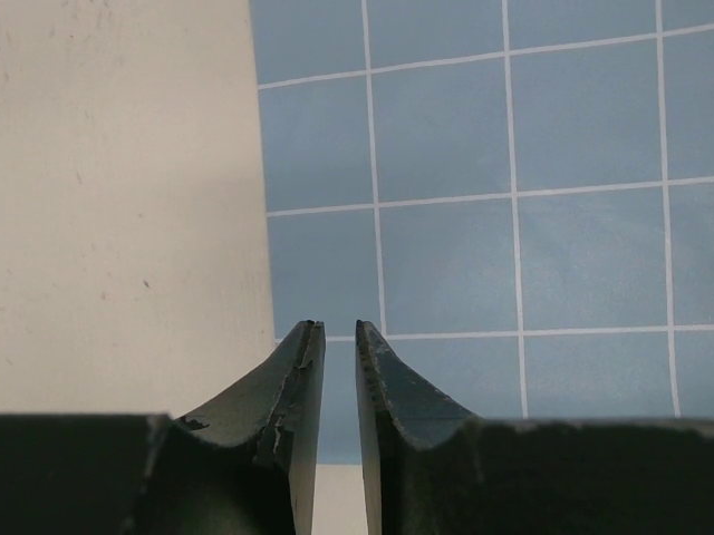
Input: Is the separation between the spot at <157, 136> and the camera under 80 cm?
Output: Yes
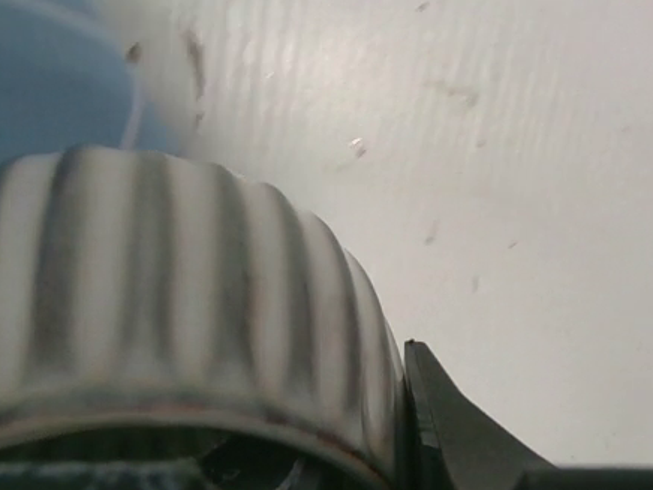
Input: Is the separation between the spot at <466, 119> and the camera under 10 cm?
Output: No
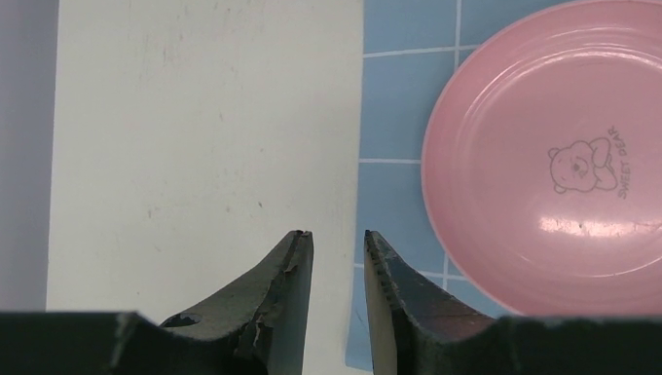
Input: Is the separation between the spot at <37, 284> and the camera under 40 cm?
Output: No
